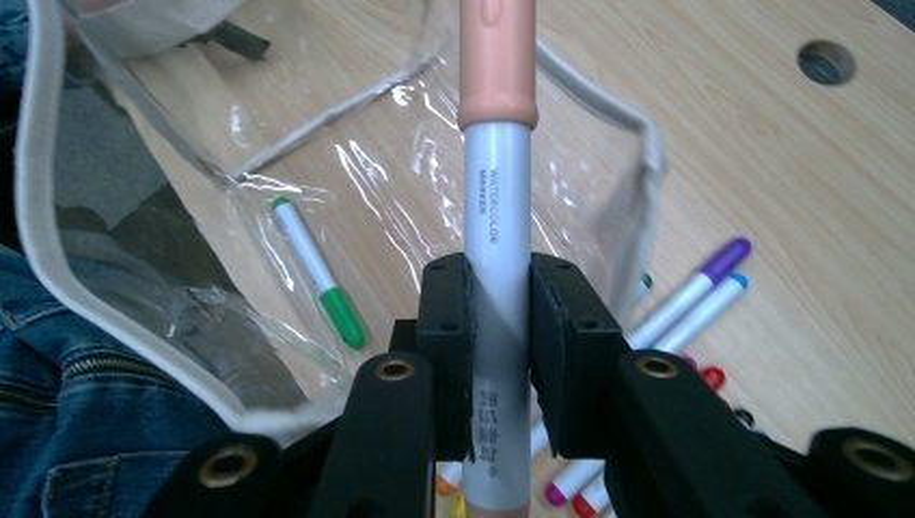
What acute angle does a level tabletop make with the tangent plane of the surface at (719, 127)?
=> 0 degrees
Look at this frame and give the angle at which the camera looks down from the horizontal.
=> 72 degrees
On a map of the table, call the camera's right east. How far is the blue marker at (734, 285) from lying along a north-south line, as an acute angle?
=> 54 degrees
